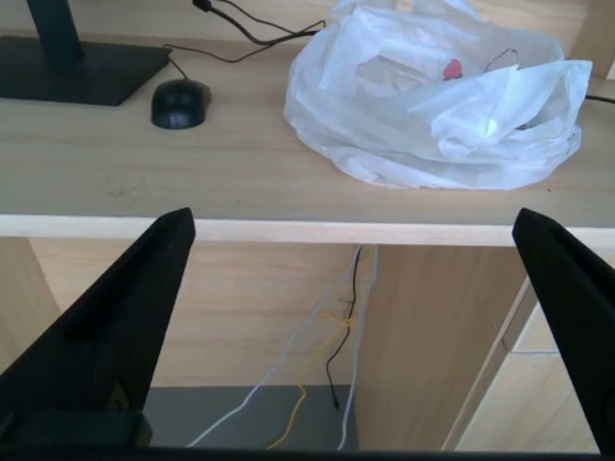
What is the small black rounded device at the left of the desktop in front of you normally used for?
It is normally used to move a pointer and click on things on a computer screen.
Tell which is farther away: the spot at pixel column 23, row 117 or the spot at pixel column 94, row 364. Answer in a sentence.
The spot at pixel column 23, row 117 is the farther one.
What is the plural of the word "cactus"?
Cacti or cactuses
The bag @ column 437, row 95 and the spot at pixel column 311, row 26: how much farther off is the second one? Tell me briefly.
Around 37.8 cm, I think.
For this photo, is the spot at pixel column 270, row 263 or the spot at pixel column 429, row 387 closer to the camera? Tell me briefly.
The spot at pixel column 429, row 387 is closer.
From where this photo was taken, how far away is the spot at pixel column 557, row 316? Tell me briefly.
Its depth is about 10.3 cm.
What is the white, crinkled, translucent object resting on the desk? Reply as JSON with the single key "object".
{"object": "plastic bag"}
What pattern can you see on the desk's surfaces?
Light wood grain
